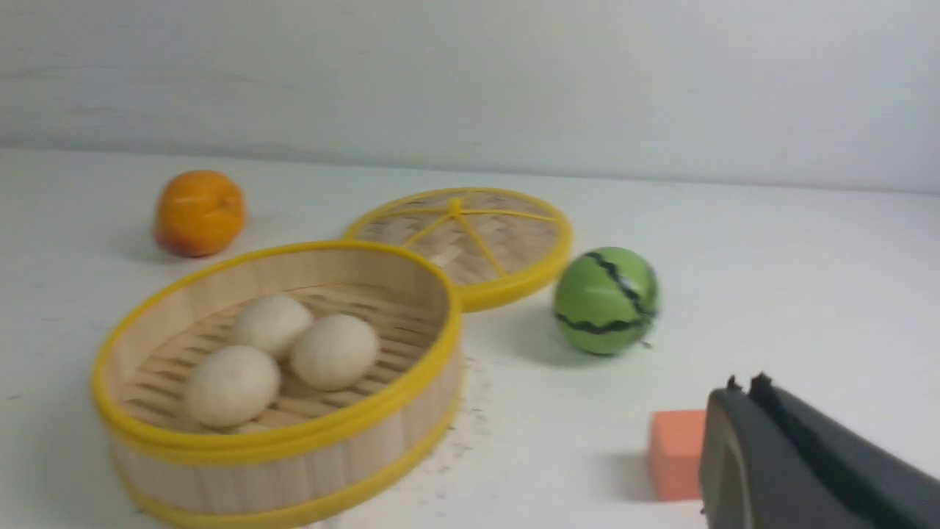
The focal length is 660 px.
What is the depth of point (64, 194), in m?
0.86
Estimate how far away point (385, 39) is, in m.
0.75
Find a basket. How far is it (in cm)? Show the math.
Location: (294, 433)
Edges: (111, 440), (459, 332)
Span in pixels = √((459 - 111)² + (440 - 332)²) = 364 px
Real span ≈ 19.3 cm
Distance from the camera = focal length × real span / span in pixels = 660 × 19.3 / 364 = 35.0 cm
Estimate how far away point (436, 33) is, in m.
0.73
